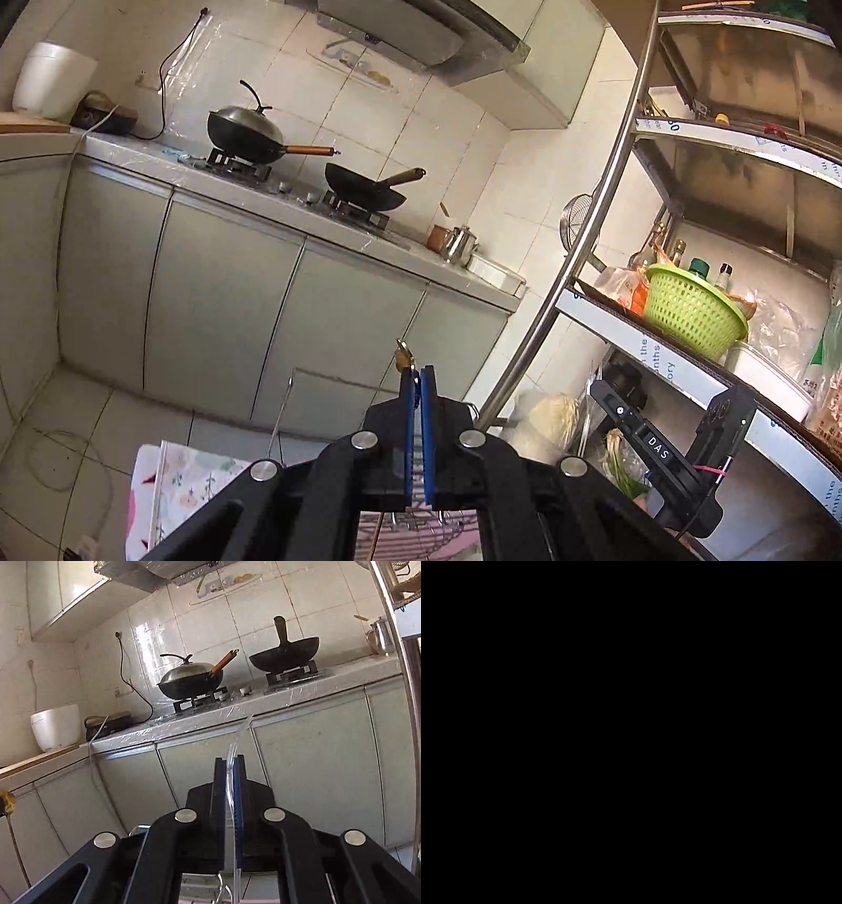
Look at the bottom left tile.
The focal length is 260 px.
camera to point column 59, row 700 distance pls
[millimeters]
around 1624 millimeters
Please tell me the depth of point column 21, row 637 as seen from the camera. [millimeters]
around 1326 millimeters
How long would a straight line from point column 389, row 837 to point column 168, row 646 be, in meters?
around 1.529 meters
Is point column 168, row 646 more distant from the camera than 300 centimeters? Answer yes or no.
no
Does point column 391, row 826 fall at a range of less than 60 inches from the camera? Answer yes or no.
yes
